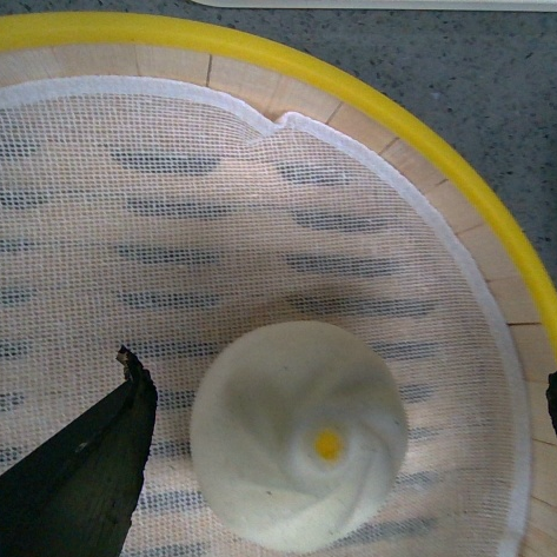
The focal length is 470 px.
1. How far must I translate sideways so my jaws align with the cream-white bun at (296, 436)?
Around 1.1 cm to the left.
